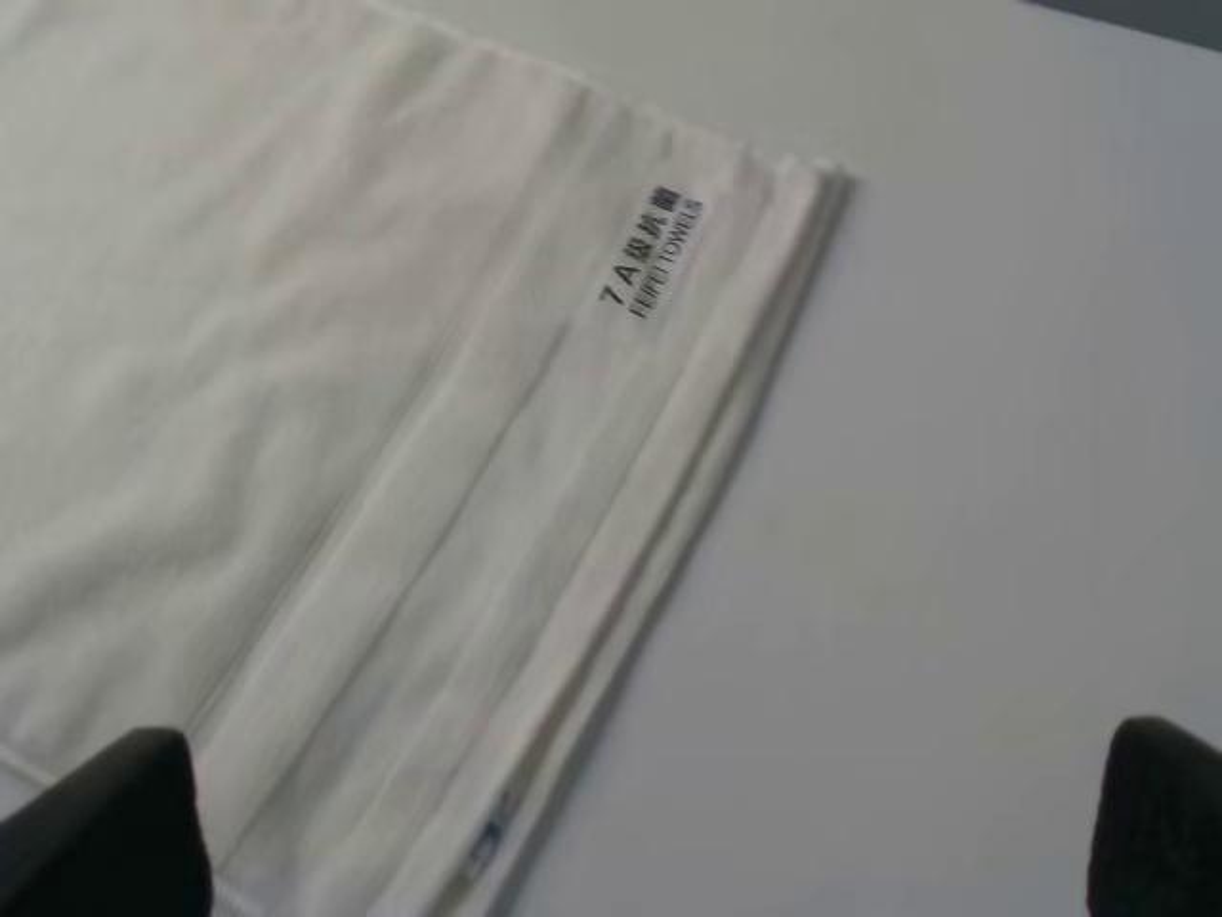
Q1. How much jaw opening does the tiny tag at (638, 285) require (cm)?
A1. I'd put it at 2.7 centimeters.

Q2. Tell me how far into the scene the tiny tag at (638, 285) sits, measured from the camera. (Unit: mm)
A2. 445 millimeters.

